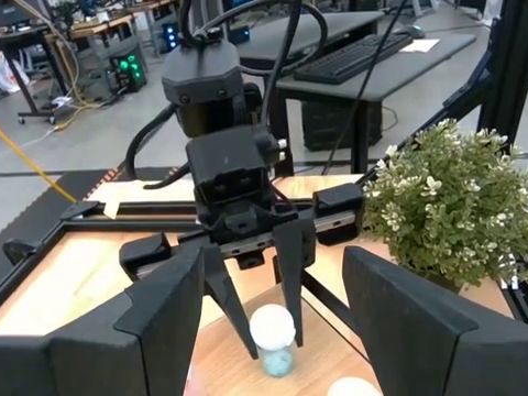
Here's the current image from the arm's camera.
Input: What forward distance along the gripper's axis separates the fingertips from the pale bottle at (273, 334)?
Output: About 0.078 m.
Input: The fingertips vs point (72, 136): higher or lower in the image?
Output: Lower.
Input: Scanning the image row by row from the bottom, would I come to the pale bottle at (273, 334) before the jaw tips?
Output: Yes.
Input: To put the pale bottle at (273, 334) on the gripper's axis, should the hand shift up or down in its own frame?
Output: Down.
